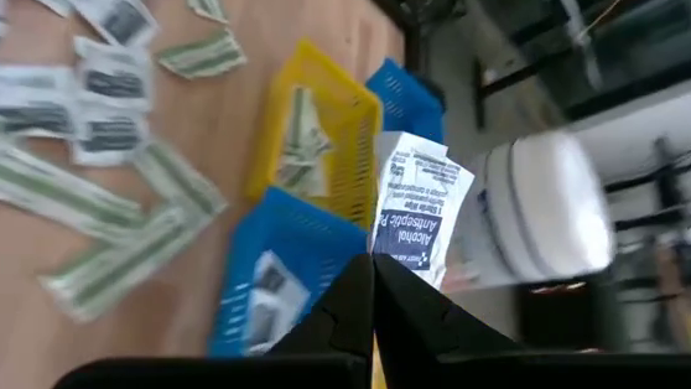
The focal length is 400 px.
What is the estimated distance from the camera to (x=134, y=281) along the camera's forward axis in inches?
9.77

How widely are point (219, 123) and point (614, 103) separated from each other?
16.942ft

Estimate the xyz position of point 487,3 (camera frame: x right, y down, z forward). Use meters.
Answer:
(1.237, -1.672, 3.514)

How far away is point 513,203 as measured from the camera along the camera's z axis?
26.9 cm

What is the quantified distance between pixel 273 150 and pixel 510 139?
11.474 feet

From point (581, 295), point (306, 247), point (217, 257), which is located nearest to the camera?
point (217, 257)

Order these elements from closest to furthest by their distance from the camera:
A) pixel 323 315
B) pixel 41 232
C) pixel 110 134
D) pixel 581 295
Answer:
pixel 323 315 < pixel 41 232 < pixel 110 134 < pixel 581 295

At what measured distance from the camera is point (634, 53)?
3974 mm

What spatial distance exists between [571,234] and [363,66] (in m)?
0.346

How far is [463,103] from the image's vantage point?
115.83 inches

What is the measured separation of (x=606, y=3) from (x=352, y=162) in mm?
3847

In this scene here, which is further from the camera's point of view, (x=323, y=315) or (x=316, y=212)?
(x=316, y=212)

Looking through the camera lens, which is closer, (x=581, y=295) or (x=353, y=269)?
(x=353, y=269)

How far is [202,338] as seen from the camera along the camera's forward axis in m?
0.270

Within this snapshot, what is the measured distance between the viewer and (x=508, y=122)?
137.80 inches

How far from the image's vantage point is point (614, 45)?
392.3cm

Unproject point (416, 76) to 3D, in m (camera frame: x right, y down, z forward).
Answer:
(0.100, -0.167, 0.568)

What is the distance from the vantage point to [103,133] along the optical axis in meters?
0.257

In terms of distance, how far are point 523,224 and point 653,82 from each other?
508.6 centimetres

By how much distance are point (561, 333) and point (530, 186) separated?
100.80 inches

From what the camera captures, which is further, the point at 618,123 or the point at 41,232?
the point at 618,123

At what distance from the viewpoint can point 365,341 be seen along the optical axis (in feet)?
0.201

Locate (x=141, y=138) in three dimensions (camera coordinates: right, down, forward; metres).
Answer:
(-0.142, -0.039, 0.276)
